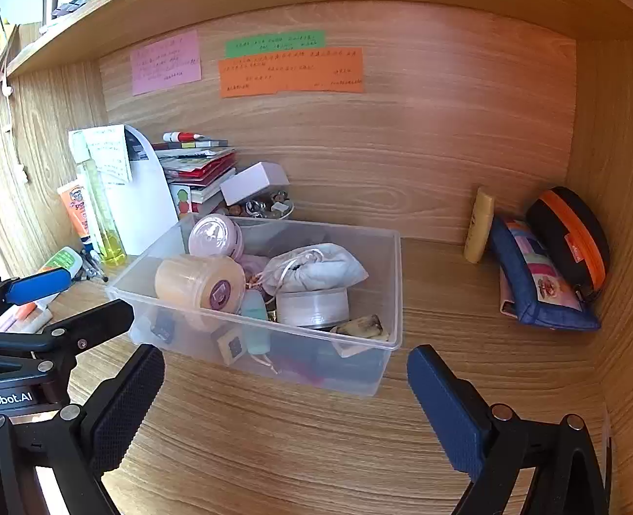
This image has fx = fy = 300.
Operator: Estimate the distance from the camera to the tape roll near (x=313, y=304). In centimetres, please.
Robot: 25
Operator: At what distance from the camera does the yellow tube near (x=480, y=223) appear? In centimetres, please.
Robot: 36
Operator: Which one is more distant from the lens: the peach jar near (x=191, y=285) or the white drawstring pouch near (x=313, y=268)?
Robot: white drawstring pouch
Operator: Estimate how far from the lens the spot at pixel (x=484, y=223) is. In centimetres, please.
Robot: 35
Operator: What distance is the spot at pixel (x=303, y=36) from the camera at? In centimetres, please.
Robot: 32
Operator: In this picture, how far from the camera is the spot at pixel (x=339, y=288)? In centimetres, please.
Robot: 29
